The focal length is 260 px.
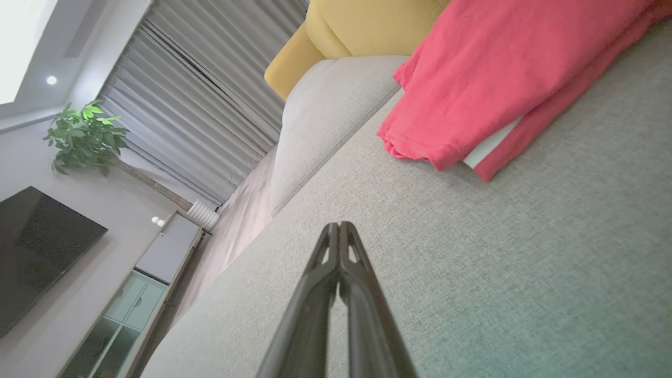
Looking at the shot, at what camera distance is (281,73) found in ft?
8.284

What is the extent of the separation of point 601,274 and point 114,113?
4.525m

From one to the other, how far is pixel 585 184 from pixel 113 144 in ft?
11.939

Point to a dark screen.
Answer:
(37, 247)

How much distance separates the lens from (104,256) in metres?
2.314

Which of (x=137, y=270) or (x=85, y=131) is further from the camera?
(x=85, y=131)

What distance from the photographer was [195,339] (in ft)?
1.251

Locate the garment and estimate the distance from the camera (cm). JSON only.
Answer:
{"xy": [503, 73], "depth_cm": 18.1}

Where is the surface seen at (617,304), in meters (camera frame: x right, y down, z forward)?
(0.118, 0.040, 0.102)

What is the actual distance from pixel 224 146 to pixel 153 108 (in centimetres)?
96.2

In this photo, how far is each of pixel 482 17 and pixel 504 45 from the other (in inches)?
1.66

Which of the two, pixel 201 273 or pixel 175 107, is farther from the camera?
pixel 175 107

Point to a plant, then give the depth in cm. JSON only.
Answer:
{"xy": [84, 139], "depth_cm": 263.9}

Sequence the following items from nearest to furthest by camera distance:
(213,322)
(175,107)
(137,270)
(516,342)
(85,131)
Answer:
1. (516,342)
2. (213,322)
3. (137,270)
4. (85,131)
5. (175,107)

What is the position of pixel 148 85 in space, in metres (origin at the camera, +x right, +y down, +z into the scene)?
(-2.354, -1.553, 3.158)

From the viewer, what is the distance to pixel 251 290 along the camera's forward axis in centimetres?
33.2

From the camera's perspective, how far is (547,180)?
148mm

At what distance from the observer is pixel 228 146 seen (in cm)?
366.3

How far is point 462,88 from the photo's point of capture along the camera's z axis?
207mm

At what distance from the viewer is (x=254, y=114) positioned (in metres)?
3.495
